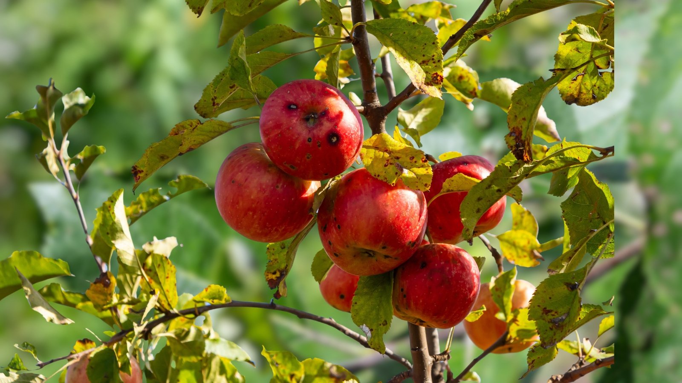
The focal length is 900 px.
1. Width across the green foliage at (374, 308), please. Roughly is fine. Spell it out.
One inch.
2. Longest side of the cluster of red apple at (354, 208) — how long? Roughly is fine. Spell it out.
Nine inches.
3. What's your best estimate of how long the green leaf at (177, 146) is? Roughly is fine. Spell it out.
Three inches.
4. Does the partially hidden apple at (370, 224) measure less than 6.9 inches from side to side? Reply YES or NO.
YES.
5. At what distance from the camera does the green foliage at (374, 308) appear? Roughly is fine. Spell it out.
Twenty-four inches.
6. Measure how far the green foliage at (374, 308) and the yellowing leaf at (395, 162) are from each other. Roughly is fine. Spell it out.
Four inches.
